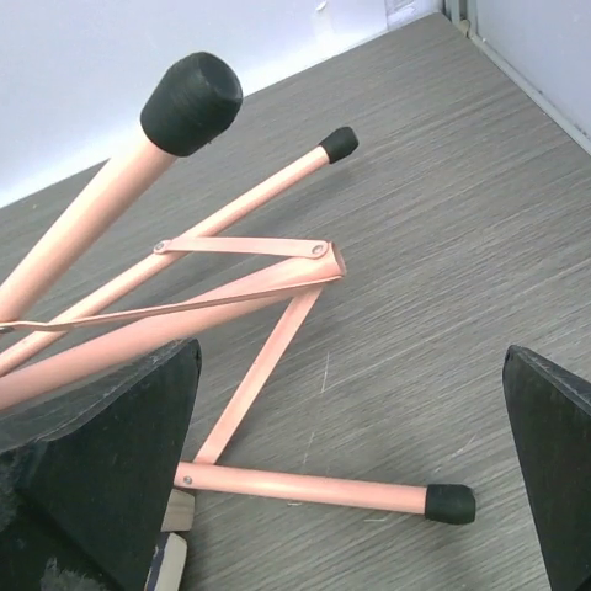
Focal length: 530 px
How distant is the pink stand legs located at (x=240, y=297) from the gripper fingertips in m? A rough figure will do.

Approximately 0.12 m

